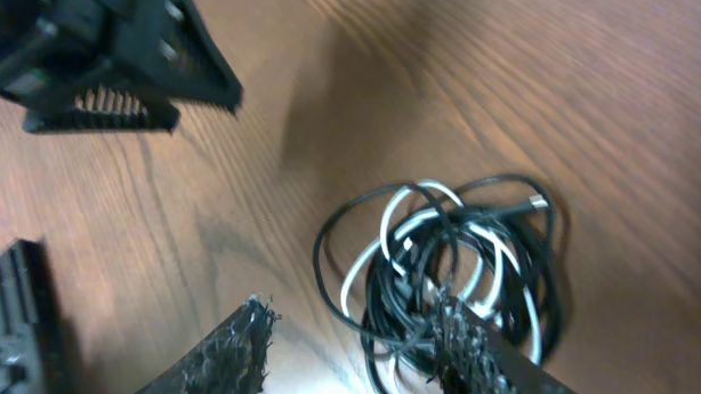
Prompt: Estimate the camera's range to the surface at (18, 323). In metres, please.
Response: Approx. 0.323 metres.

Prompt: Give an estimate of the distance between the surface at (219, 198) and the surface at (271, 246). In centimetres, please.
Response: Approx. 7.6 centimetres.

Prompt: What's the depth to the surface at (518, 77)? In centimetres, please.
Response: Approx. 29.7 centimetres.

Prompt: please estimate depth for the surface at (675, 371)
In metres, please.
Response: Approx. 0.205 metres.

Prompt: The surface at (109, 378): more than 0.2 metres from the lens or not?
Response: Yep.

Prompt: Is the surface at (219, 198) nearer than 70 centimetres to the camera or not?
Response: Yep.

